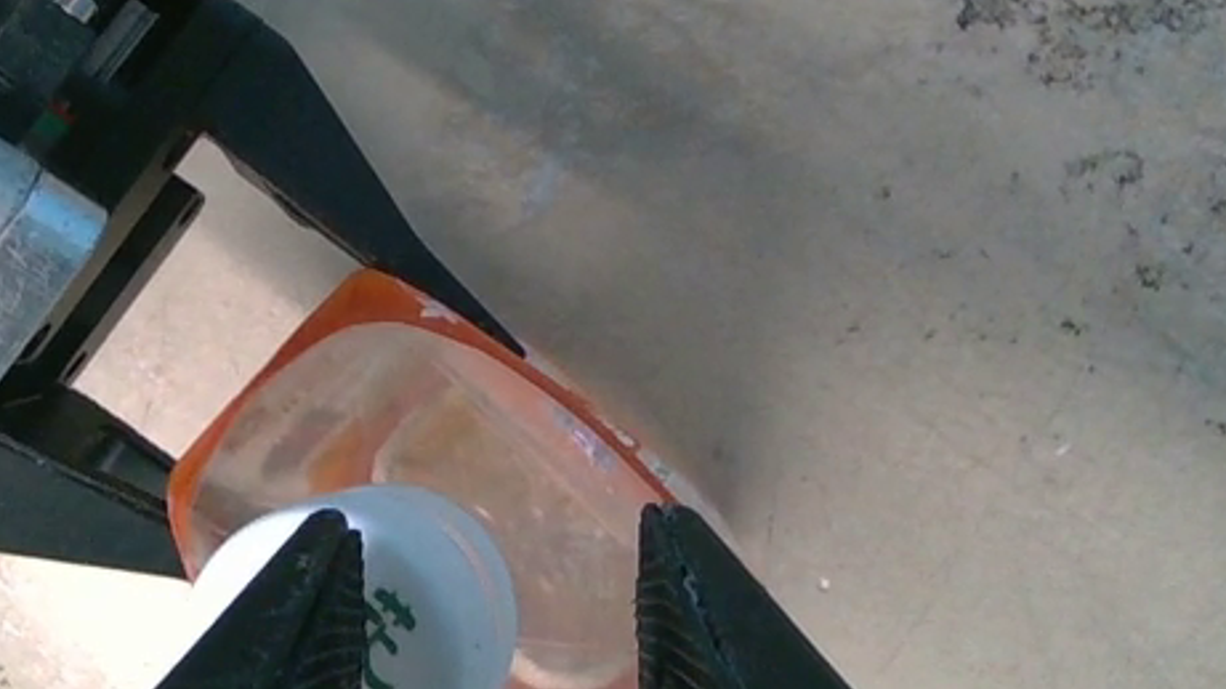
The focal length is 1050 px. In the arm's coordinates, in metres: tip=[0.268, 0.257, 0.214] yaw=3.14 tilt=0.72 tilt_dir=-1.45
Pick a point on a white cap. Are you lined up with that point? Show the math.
White cap: at (440, 581)
Going straight down, the gripper lands at: (561, 513)
Error right in the picture ≈ -0.008 m
Error up in the picture ≈ -0.003 m
Picture right, in the arm's axes = (cos(yaw), sin(yaw)) = (cos(3.14), sin(3.14)) = (-1.000, 0.002)
Picture up, in the arm's axes = (-sin(yaw), cos(yaw)) = (-0.002, -1.000)
Move = error right × picture right + error up × picture up = -0.008 × (-1.000, 0.002) + (-0.003) × (-0.002, -1.000) = (0.008, 0.003) m
New position = tip + move = (0.268, 0.257) + (0.008, 0.003) = (0.276, 0.260) m
Distance to move = √(0.008² + 0.003²) = 0.009 m
Lined up (within 0.02 m)? 0.009 < 0.02, so yes
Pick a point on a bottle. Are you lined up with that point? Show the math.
Bottle: at (386, 389)
Going straight down, the gripper lands at: (561, 513)
Error right in the picture ≈ -0.029 m
Error up in the picture ≈ 0.021 m
Picture right, in the arm's axes = (cos(yaw), sin(yaw)) = (cos(3.14), sin(3.14)) = (-1.000, 0.002)
Picture up, in the arm's axes = (-sin(yaw), cos(yaw)) = (-0.002, -1.000)
Move = error right × picture right + error up × picture up = -0.029 × (-1.000, 0.002) + 0.021 × (-0.002, -1.000) = (0.029, -0.021) m
New position = tip + move = (0.268, 0.257) + (0.029, -0.021) = (0.297, 0.236) m
Distance to move = √(0.029² + (-0.021)²) = 0.036 m
Lined up (within 0.02 m)? 0.036 ≥ 0.02, so no
